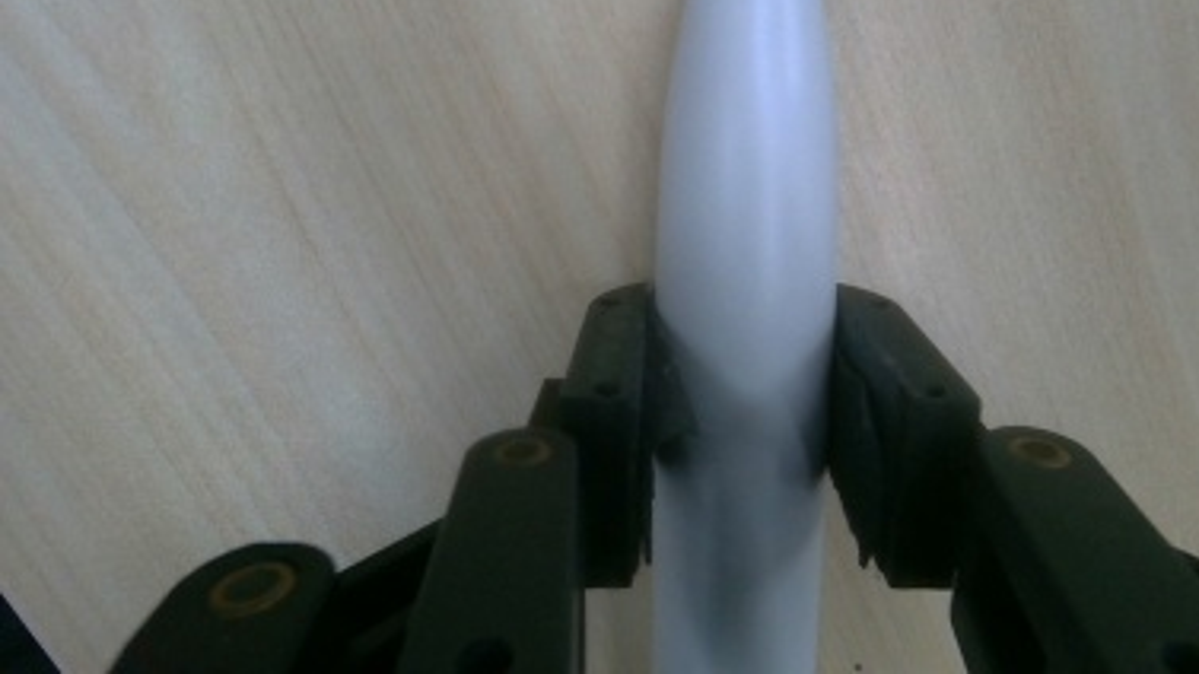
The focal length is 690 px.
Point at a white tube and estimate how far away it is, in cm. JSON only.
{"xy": [752, 138], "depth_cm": 8.0}
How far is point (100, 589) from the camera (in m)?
0.12
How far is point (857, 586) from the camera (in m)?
0.12
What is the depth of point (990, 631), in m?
0.07
